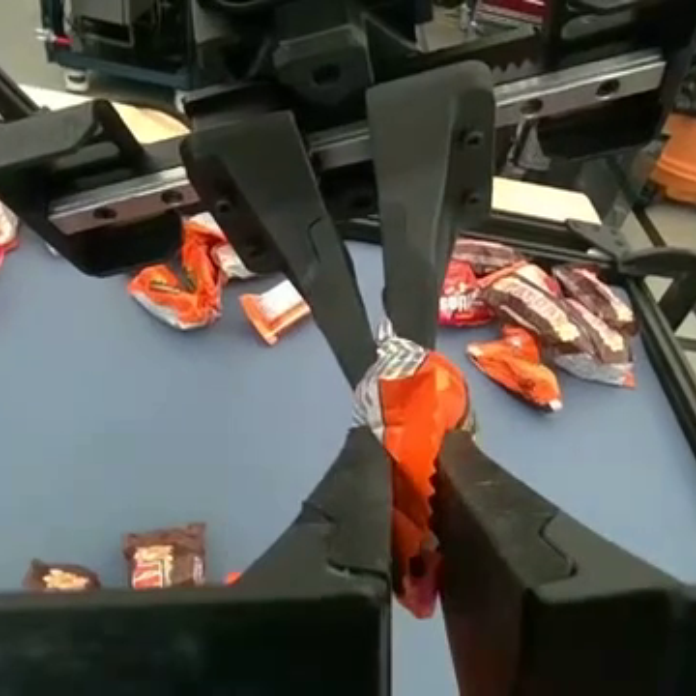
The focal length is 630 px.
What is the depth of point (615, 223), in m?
2.296
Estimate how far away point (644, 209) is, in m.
2.801
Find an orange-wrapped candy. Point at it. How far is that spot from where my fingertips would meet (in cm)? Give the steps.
Where the fingertips would meet: at (416, 458), depth ≈ 10.9 cm
Orange-wrapped candy: at (503, 358), depth ≈ 46.1 cm
Forward = object depth - fingertip depth = 46.1 - 10.9 = 35.2 cm
Right of the fingertips ≈ 9.8 cm
Down from the fingertips ≈ -1.4 cm
Total distance = √(forward² + right² + down²) = √(35.2² + 9.8² + (-1.4)²) = 36.6 cm
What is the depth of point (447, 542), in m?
0.085
